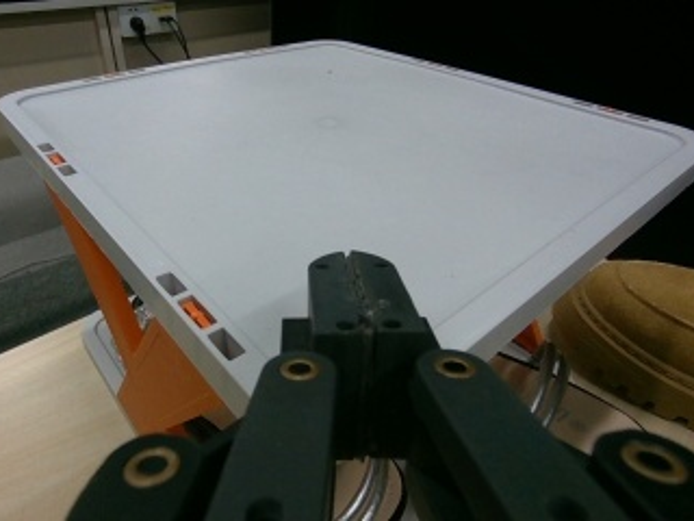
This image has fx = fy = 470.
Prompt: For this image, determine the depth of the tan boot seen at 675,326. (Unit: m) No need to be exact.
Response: 0.29 m

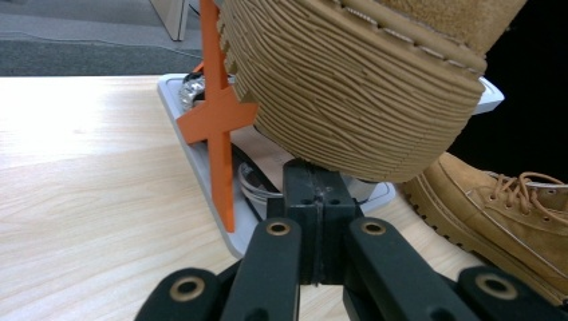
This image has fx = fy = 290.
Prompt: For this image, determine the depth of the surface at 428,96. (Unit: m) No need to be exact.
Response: 0.10 m

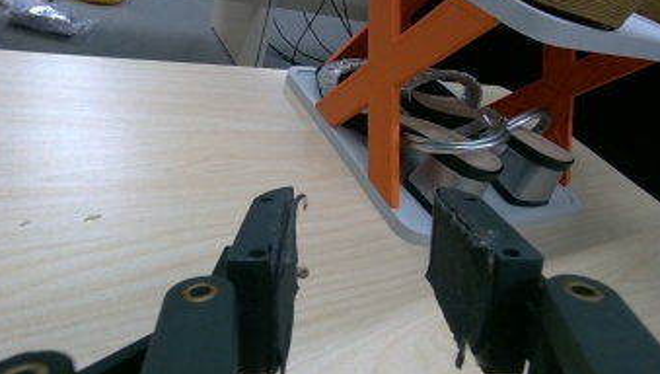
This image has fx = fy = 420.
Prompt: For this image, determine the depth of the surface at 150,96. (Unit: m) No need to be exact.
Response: 0.36 m

